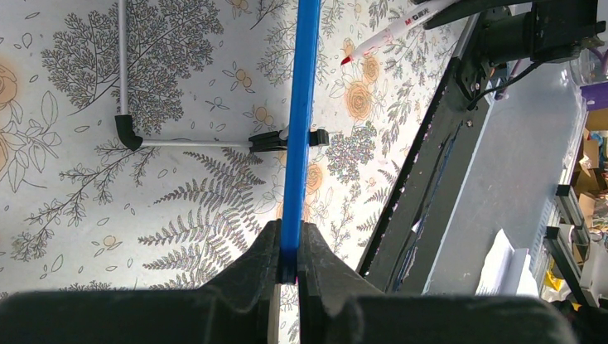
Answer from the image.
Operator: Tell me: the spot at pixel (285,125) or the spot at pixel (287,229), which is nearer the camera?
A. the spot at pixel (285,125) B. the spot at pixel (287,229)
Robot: B
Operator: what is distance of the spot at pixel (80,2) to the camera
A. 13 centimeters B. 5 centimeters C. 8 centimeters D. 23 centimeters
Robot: D
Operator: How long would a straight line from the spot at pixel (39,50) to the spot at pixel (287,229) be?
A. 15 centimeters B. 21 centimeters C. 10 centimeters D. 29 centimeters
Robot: B
